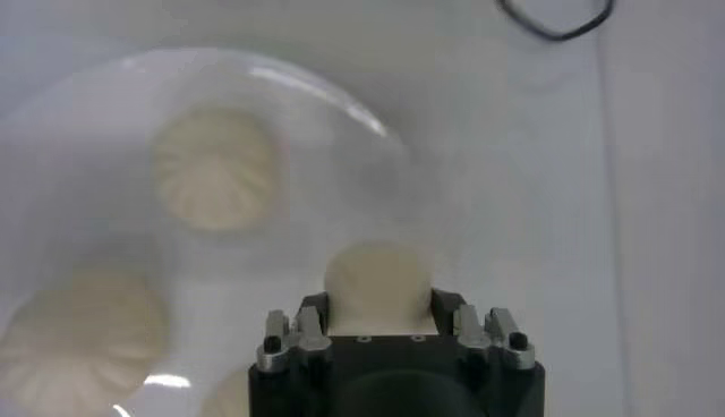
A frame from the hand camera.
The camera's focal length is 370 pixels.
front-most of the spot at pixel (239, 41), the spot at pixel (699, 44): the spot at pixel (239, 41)
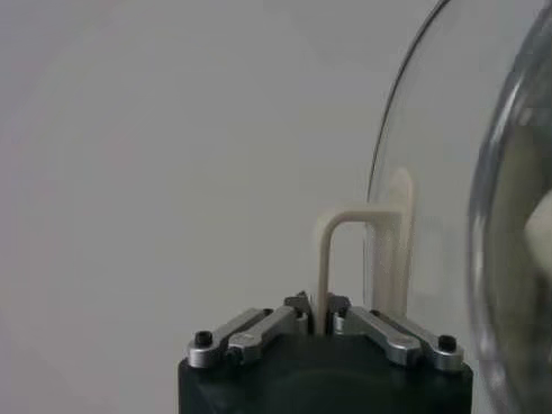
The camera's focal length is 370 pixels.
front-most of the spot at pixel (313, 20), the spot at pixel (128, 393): the spot at pixel (313, 20)
